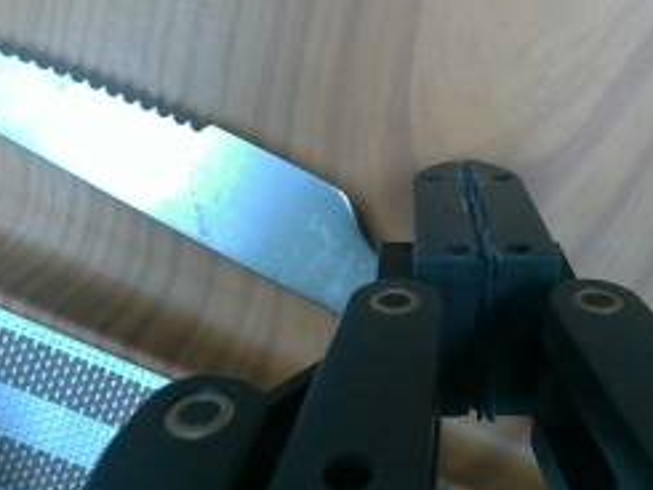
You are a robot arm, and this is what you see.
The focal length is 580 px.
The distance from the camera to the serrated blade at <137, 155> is 4.4 in.
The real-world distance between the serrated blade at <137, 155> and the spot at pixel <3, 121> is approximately 0.9 in.
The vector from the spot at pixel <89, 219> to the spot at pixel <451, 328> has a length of 2.9 in.
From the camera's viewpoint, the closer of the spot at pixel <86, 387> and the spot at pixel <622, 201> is the spot at pixel <622, 201>.
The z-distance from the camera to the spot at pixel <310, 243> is 4.3 in.
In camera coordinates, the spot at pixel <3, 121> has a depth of 4.5 in.
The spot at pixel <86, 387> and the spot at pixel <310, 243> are 2.2 in apart.
